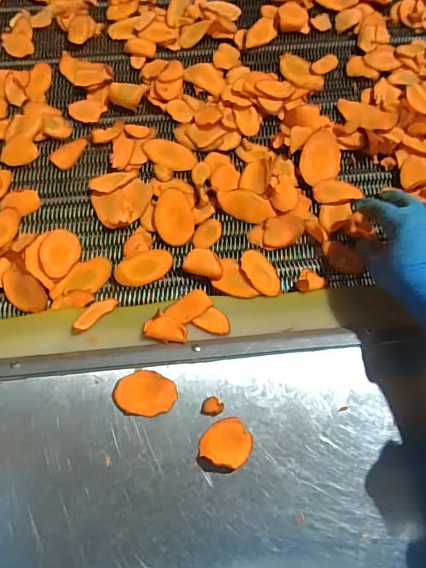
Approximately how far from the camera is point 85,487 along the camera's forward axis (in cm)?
33.8

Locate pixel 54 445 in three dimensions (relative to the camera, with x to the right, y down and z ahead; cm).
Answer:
(-13.2, 13.4, 34.9)

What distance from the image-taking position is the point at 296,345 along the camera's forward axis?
0.385 metres

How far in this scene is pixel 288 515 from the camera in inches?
12.98

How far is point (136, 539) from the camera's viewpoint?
32.4 cm

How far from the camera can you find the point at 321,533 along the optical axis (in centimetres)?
32.5

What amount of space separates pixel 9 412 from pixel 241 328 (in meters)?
0.215

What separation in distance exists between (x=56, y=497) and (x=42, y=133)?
417 millimetres

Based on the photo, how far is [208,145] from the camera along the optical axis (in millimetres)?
523

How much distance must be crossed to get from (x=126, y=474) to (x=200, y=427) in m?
0.070

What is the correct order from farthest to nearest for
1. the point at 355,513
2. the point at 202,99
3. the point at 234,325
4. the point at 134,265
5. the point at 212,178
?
the point at 202,99
the point at 212,178
the point at 134,265
the point at 234,325
the point at 355,513

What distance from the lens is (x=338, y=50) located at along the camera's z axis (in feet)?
1.979

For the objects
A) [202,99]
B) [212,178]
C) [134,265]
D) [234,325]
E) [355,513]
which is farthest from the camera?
[202,99]

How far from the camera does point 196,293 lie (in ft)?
1.383

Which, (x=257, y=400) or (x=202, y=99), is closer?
(x=257, y=400)

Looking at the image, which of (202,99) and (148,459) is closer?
(148,459)

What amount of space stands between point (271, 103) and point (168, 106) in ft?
0.443

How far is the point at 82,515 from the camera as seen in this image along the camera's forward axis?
331mm

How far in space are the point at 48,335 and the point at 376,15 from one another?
635mm

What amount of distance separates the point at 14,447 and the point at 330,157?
45.8 centimetres

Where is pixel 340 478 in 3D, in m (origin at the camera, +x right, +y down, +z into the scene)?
(0.104, 0.159, 0.342)

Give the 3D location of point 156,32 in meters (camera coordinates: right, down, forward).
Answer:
(-0.081, -0.360, 0.599)

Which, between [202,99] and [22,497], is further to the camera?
[202,99]
